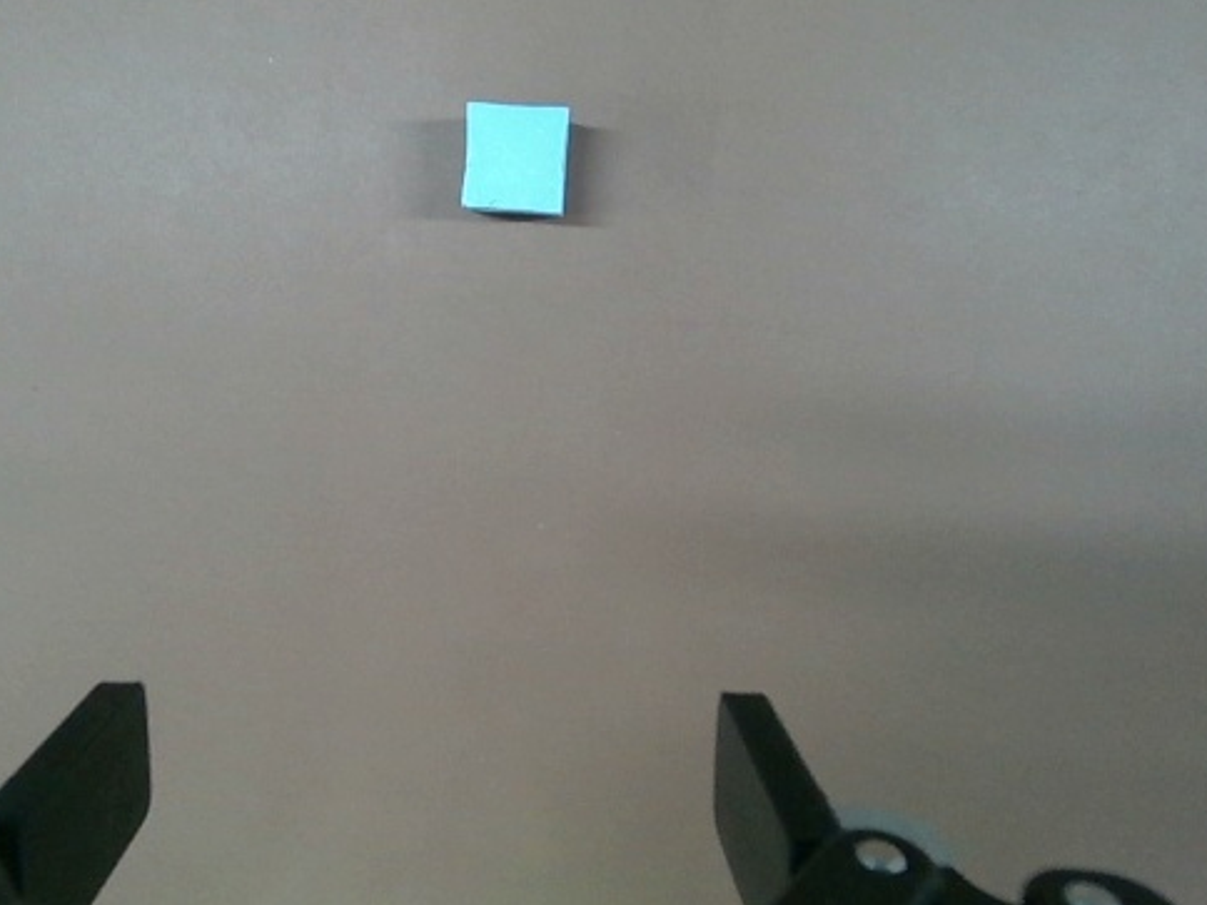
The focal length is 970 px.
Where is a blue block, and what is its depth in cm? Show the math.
Location: (517, 145)
Edges: (513, 213), (519, 106)
Span in the image = √((519 - 513)² + (213 - 106)²) = 107 px
Physical span ≈ 6.0 cm
Distance from the camera = focal length · physical span / span in the image = 970 · 6.0 / 107 = 54.4 cm
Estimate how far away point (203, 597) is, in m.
0.654
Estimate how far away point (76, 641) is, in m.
0.664
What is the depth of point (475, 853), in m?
0.661
